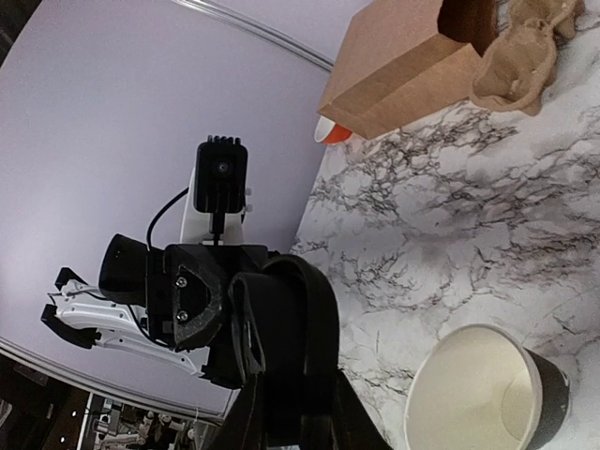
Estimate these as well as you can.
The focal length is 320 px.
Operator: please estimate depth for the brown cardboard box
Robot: 0.354 m
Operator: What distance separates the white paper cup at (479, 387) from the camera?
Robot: 0.175 m
